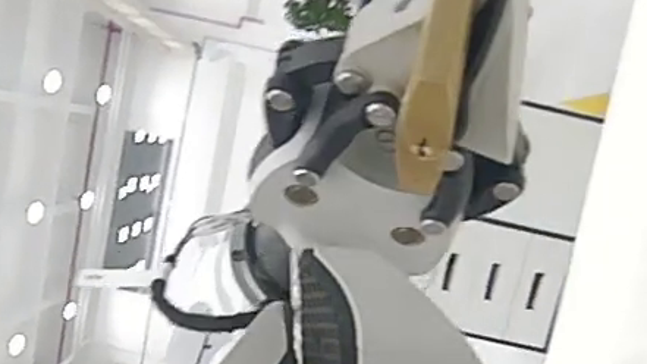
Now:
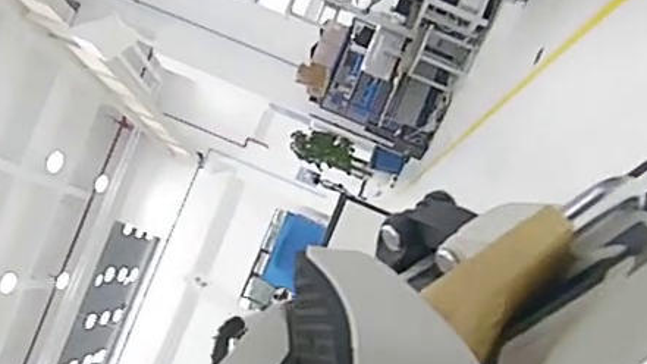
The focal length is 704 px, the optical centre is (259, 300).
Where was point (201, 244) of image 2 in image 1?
[215, 138]
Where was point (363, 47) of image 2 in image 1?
out of view
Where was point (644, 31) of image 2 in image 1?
out of view
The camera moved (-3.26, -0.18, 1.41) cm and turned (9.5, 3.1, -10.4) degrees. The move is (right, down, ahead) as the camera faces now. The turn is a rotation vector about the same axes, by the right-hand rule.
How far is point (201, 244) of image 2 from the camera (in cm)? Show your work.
Match in image 1: (215, 138)
Lens distortion: small
With the camera's turn undone = (215, 138) rotated by (-9.5, -3.1, 10.4) degrees = (197, 248)
Disparity in x = 197 − 201 = -4 px, too small to triangulate
Depth ≈ 658.9 cm
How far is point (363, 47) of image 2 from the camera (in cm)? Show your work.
Match in image 1: out of view, so can't triangulate
Depth ≈ 599.1 cm
